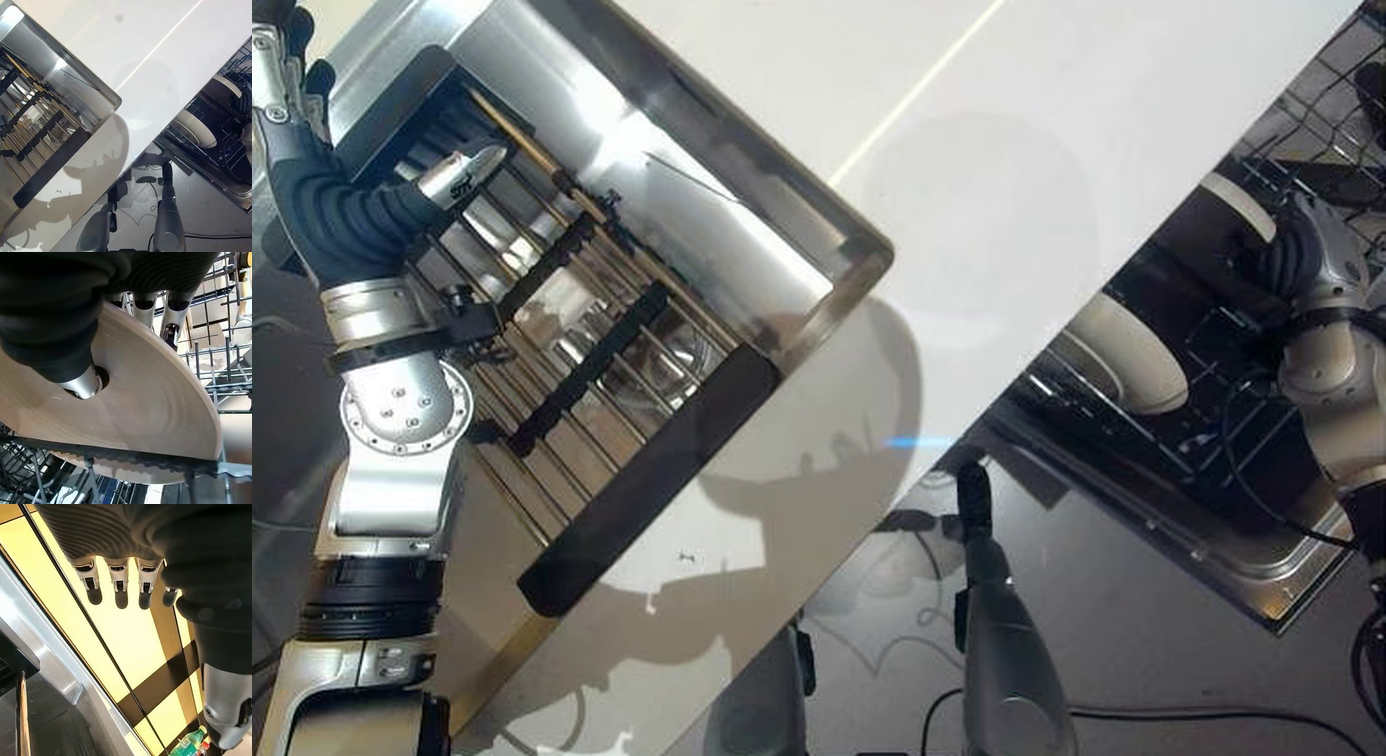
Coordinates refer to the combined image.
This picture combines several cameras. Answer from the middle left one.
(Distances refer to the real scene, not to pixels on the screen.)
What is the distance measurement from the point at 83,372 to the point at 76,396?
0.071 feet

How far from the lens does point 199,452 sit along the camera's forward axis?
119mm

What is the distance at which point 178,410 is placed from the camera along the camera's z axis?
0.105 meters

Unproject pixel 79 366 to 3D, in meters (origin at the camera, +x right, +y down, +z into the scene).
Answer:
(-0.019, -0.005, 0.068)

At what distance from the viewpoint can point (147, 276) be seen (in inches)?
2.79

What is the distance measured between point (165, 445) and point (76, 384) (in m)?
0.093

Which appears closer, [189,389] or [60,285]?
[60,285]

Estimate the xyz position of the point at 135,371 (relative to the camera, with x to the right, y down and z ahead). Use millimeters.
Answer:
(5, -4, 98)

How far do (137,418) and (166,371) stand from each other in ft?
0.187

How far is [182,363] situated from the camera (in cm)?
8.3

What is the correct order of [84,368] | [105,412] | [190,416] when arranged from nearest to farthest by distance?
[84,368], [190,416], [105,412]

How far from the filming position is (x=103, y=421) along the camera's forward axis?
6.04 inches

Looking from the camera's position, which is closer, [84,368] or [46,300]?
[46,300]

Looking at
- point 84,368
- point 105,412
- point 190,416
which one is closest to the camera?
point 84,368

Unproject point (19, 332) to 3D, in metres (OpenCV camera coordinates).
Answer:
(-0.031, -0.013, 0.049)

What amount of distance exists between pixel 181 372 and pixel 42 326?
6.5cm

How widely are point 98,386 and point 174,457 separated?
0.085 meters

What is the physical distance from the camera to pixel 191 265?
0.066m

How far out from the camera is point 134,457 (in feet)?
0.475

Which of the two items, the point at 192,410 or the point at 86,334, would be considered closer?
the point at 86,334

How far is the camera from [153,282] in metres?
0.072

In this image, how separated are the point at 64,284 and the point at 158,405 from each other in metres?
0.087

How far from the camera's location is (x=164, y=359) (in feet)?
0.272
